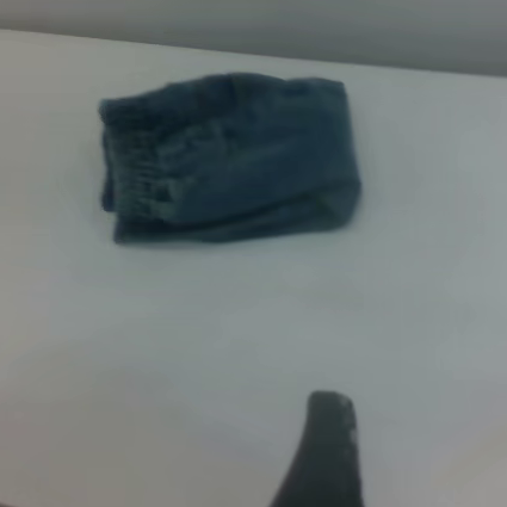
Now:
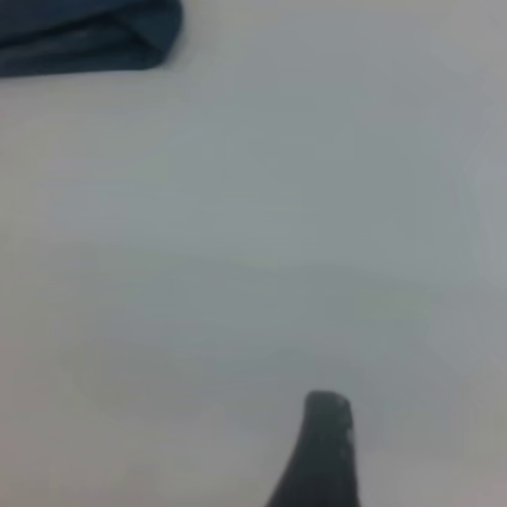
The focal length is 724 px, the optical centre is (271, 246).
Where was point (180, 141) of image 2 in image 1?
[365, 294]
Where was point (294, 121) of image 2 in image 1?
[459, 274]
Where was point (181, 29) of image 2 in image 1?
[361, 194]
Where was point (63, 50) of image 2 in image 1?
[271, 221]
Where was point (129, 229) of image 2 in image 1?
[328, 372]
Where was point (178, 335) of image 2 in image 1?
[372, 465]
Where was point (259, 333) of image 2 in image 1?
[438, 466]
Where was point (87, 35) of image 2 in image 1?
[289, 208]
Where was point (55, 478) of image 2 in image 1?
out of view
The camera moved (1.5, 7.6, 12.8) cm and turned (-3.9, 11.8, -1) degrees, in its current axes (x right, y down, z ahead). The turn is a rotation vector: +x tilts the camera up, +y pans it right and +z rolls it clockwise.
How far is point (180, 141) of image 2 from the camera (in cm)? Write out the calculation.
Match in image 1: (365, 294)
Lens distortion: small
With the camera's turn undone = (365, 294) rotated by (3.9, -11.8, 1) degrees = (215, 245)
Shift in y = 245 - 141 = 104 px
Pixels from centre = 245 - 246 = -1 px
Depth = (focal length * move down - pixels from centre * move ahead) / shift = (724 * 7.6 - (-1) * 12.8) / 104 = (5502.4 - (-12.8)) / 104 = 5515.2 / 104 = 53.0 cm
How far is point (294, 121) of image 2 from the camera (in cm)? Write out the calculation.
Match in image 1: (459, 274)
Lens distortion: small
With the camera's turn undone = (459, 274) rotated by (3.9, -11.8, 1) degrees = (306, 226)
Shift in y = 226 - 121 = 105 px
Pixels from centre = 226 - 246 = -20 px
Depth = (focal length * move down - pixels from centre * move ahead) / shift = (724 * 7.6 - (-20) * 12.8) / 105 = (5502.4 - (-256)) / 105 = 5758.4 / 105 = 54.8 cm
